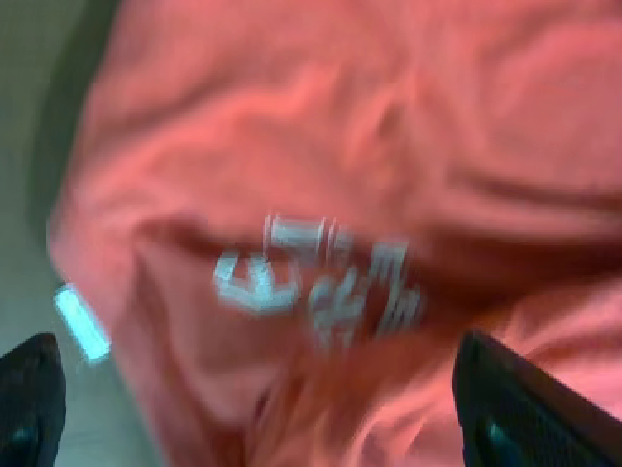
Robot, is the red fabric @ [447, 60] under 0.45 m from your finger tips?
[A] Yes
[B] No

[A]

